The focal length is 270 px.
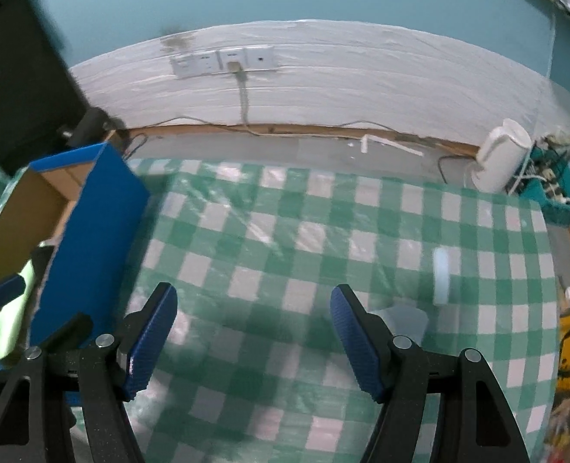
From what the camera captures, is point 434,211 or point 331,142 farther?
point 331,142

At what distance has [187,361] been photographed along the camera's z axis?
0.239 meters

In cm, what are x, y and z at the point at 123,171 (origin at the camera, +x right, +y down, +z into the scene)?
(-19.8, -7.3, 28.0)

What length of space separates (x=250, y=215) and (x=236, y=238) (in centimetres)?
3.3

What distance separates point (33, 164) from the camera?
0.914 feet

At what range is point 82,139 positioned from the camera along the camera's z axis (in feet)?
2.432

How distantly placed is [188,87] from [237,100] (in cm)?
17.9

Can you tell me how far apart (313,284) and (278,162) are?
0.632 m

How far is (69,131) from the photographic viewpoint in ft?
2.408

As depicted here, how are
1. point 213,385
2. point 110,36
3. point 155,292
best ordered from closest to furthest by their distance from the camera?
point 155,292 → point 213,385 → point 110,36

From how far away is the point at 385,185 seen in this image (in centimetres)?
31.2

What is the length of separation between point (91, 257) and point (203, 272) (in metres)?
0.127

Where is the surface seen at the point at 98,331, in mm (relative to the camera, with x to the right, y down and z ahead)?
(-206, 117, 232)

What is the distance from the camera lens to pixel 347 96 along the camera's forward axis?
0.737 meters

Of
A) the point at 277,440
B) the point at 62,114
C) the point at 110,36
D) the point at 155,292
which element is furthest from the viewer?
the point at 62,114

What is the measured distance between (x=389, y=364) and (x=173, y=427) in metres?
0.248

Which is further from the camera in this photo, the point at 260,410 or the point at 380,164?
the point at 380,164

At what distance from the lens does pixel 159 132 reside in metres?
0.954

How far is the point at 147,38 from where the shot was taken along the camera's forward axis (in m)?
0.589

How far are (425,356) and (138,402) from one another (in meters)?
0.277

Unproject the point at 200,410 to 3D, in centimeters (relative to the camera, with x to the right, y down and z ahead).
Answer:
(-7.8, 18.1, 21.4)

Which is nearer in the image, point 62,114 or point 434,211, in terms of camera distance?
point 434,211

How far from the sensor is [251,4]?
1.650ft
